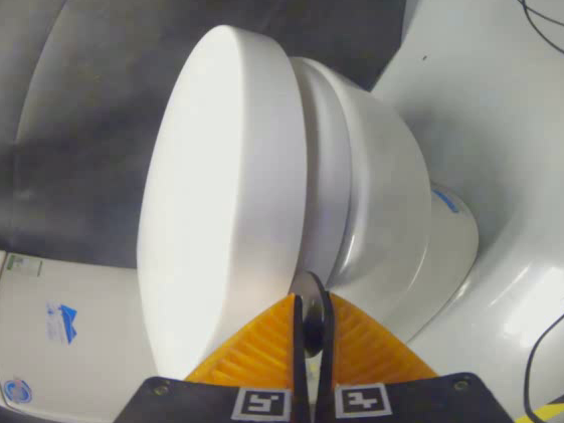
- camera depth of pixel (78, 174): 63 centimeters
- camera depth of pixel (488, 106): 42 centimeters
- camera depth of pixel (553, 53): 30 centimeters
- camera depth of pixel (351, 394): 7 centimeters
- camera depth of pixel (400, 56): 58 centimeters
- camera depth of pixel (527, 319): 31 centimeters
